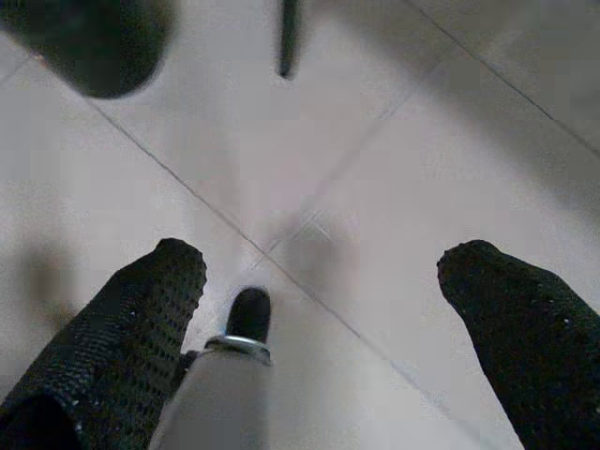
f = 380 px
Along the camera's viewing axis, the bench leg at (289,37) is 588 mm out.
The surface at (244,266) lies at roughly 623 mm from the camera.
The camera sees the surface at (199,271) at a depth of 98 mm.
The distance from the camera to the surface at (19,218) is 614 mm.
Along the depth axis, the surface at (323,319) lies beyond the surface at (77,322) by 563 mm.
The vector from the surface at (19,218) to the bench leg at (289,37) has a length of 523 mm.
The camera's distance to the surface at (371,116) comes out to 659 mm.
